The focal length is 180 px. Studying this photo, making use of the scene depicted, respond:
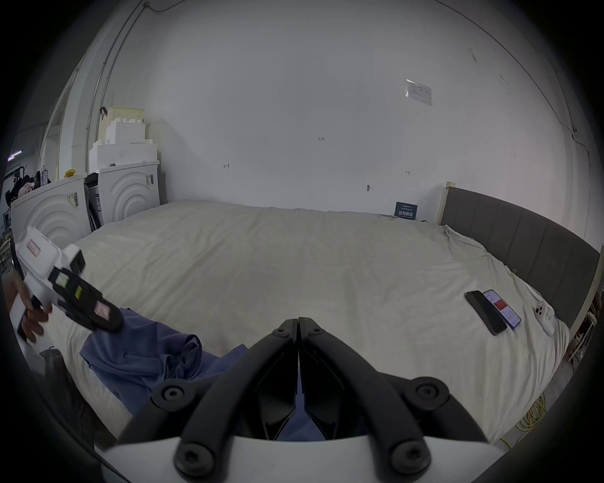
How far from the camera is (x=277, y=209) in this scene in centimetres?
104.3

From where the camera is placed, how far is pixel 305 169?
109.4 centimetres

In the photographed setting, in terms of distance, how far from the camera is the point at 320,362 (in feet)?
0.215

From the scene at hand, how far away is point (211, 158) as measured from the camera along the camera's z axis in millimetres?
1100

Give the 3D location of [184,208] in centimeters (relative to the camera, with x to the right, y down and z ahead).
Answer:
(-71.2, -20.4, 92.6)

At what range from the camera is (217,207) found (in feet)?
3.281

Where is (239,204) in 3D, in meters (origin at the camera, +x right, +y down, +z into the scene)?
(-0.420, -0.247, 1.132)

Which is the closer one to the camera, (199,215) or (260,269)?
(260,269)

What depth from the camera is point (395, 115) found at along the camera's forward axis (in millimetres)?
889

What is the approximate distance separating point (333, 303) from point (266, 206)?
0.987 m

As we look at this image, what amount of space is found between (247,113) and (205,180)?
570mm

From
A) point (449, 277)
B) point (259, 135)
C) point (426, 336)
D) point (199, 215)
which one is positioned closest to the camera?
point (426, 336)

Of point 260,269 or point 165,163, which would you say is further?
point 165,163

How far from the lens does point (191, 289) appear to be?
332 millimetres

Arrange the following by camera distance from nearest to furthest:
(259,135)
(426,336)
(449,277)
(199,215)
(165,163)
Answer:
(426,336), (449,277), (199,215), (259,135), (165,163)

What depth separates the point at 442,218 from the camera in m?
1.005

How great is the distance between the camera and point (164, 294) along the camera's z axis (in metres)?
0.301

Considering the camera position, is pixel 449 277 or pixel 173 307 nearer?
pixel 173 307

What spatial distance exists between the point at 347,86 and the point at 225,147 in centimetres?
92.5

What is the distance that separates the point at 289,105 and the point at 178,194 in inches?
42.84

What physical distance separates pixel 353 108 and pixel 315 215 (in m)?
0.756

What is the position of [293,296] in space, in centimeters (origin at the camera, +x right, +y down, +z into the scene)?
(-1.8, 11.1, 35.5)

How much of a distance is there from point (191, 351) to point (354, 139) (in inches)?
48.74
